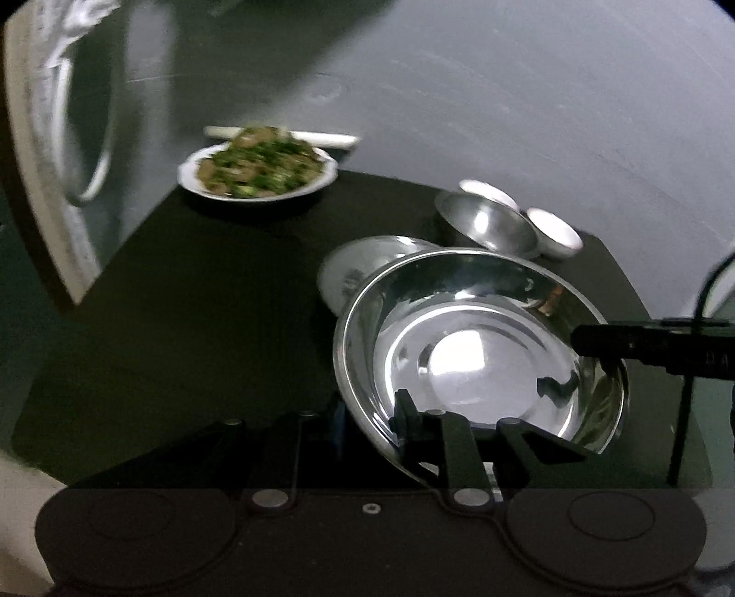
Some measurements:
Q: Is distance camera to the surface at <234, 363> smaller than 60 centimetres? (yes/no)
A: yes
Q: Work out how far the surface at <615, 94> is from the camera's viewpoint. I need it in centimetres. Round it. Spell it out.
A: thirty-two centimetres
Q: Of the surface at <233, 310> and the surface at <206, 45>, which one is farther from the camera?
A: the surface at <206, 45>
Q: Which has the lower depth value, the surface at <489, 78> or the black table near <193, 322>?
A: the black table near <193, 322>
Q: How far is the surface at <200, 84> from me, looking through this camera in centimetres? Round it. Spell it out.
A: thirty-six centimetres
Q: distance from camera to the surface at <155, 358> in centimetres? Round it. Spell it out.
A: twenty-three centimetres
